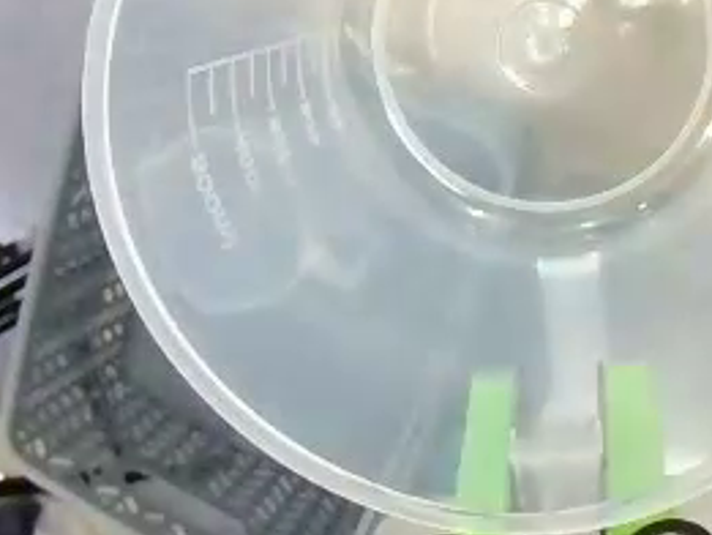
Measured from the camera, the point at (x=94, y=462) is 60.1 cm away.
The real-world distance between the point at (x=593, y=42) and the point at (x=647, y=105) is approximately 1.5 cm.
Depth comparison of the point at (x=647, y=105) and the point at (x=241, y=509): the farther is the point at (x=241, y=509).
The point at (x=593, y=135) and the point at (x=94, y=462) sit about 50.0 cm from each other.
In camera coordinates, the point at (x=593, y=42) has a depth of 16.4 cm.
Of the point at (x=593, y=135) and the point at (x=66, y=282), the camera is farther from the point at (x=66, y=282).
The scene depth at the point at (x=525, y=31) is 16.6 cm.
